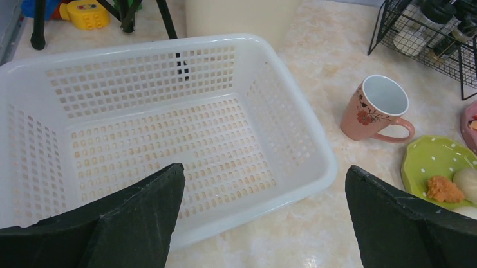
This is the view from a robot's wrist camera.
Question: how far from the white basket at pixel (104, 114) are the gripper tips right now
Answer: 34.5cm

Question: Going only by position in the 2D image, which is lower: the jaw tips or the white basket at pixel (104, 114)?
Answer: the jaw tips

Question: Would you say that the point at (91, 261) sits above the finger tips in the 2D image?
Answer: no

